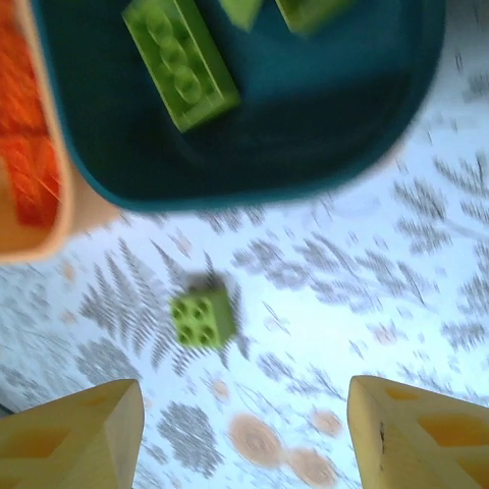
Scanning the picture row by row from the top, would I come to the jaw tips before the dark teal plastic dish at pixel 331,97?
no
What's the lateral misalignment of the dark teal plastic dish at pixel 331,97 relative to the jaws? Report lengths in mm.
right by 42 mm
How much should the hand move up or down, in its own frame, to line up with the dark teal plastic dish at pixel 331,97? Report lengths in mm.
up by 56 mm
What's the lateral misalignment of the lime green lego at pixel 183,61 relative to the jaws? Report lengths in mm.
left by 28 mm
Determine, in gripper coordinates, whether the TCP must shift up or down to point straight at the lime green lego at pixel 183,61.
up
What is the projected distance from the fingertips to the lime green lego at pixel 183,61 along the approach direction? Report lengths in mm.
145 mm
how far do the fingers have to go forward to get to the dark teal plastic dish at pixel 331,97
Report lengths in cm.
12.5 cm
